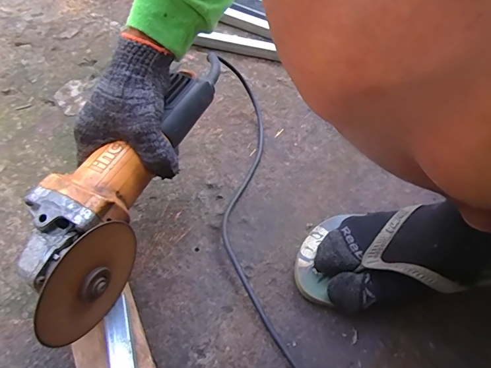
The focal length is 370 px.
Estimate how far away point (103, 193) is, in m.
0.319
